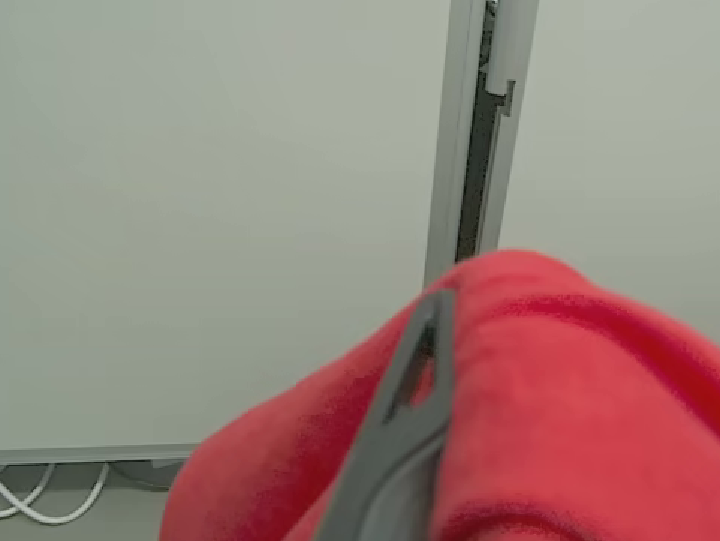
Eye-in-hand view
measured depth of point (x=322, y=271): 29.6 in
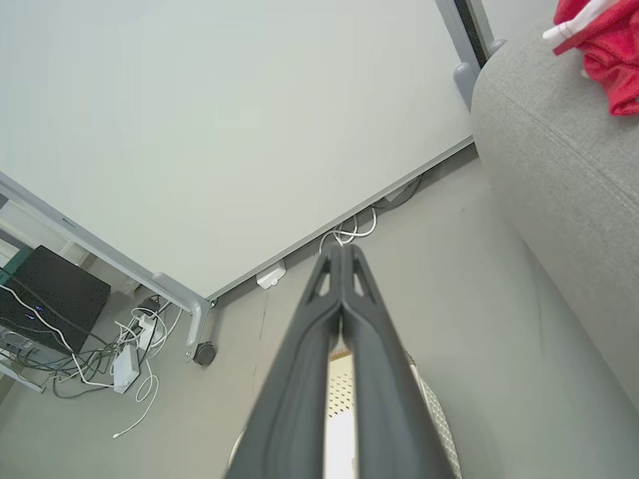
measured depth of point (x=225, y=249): 36.8 in
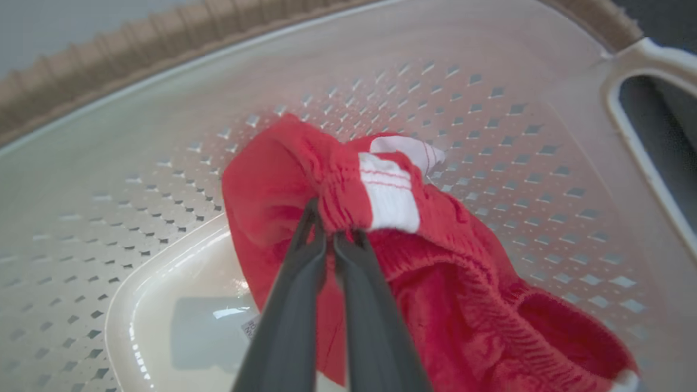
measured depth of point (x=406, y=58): 5.4 in
